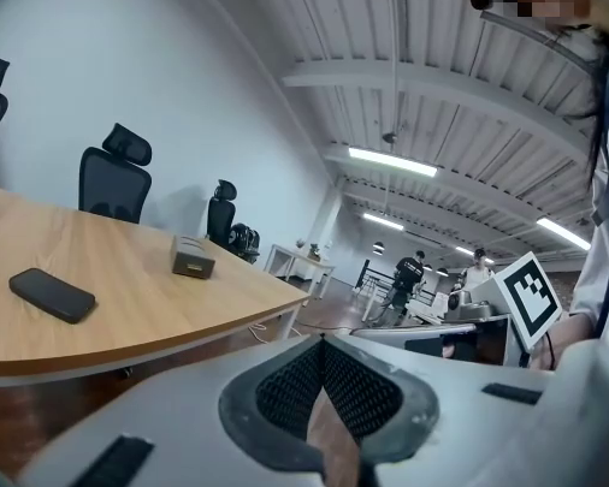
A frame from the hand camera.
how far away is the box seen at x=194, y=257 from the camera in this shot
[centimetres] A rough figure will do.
About 49 centimetres.
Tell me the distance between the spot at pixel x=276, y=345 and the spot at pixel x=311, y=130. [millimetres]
About 3321 millimetres apart.
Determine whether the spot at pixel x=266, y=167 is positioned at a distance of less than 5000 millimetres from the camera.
Yes.
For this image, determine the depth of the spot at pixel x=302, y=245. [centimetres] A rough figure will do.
358 centimetres or so.
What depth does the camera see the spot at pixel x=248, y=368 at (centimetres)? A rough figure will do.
It's about 7 centimetres away.
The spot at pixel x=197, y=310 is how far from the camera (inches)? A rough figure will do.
Approximately 14 inches.
